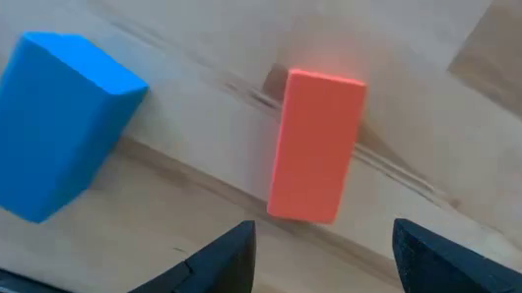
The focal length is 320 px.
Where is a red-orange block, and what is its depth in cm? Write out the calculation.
Location: (323, 101)
Endpoints: (300, 220), (328, 76)
Size in pixels = √((328 − 300)² + (220 − 76)²) = 147 px
Actual size ≈ 6.0 cm
Depth = focal length × actual size ÷ size in pixels = 320 × 6.0 ÷ 147 = 13.1 cm
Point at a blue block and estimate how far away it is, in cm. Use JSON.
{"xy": [67, 97], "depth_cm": 10.0}
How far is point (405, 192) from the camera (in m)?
0.153
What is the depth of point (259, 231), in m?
0.158
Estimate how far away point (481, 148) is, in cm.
14.6
